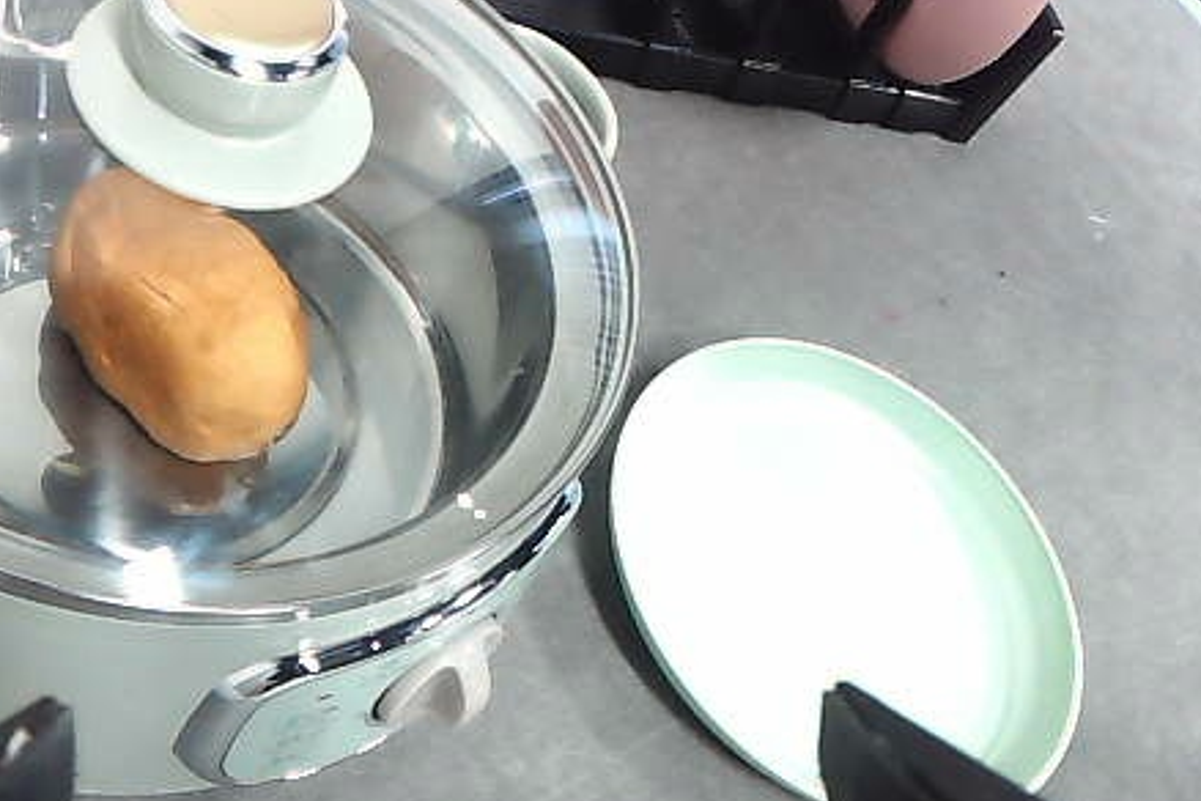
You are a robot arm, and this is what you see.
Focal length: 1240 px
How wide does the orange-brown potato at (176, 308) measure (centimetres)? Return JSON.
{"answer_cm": 8.5}

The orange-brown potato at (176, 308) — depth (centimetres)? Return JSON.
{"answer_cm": 33.9}

